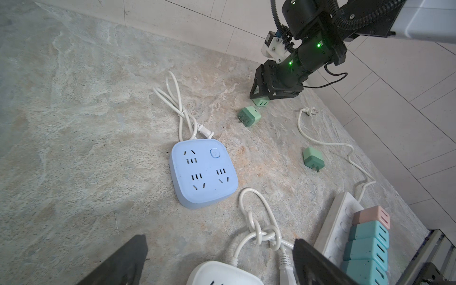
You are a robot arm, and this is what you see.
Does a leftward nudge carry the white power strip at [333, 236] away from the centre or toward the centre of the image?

toward the centre

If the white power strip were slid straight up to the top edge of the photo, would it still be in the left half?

no

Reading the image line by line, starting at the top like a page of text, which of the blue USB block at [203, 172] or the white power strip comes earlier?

the blue USB block

